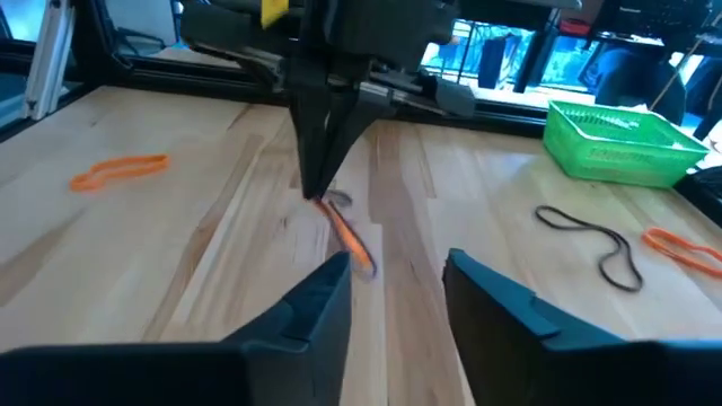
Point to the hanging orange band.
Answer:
(352,245)

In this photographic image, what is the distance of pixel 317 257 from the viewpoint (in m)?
0.276

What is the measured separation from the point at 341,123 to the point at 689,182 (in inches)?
17.02

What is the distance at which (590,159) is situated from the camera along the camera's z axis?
40.6 cm

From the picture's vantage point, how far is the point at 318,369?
0.061m

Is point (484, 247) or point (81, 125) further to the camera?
point (81, 125)

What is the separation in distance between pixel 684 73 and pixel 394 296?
3.422 meters

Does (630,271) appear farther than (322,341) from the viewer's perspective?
Yes

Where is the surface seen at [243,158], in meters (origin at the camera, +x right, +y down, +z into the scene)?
(-0.128, -0.045, 0.373)

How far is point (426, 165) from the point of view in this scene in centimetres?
41.0

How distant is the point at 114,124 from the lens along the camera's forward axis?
39.6 centimetres

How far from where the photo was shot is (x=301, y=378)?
5.0cm

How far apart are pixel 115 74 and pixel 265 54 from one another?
383 mm

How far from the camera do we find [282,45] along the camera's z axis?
7.99 inches

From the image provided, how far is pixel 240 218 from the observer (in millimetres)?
300

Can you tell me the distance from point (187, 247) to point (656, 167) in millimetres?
485

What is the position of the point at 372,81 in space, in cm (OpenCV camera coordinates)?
(0.3, -7.4, 22.5)

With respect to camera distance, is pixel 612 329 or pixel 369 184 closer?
pixel 612 329
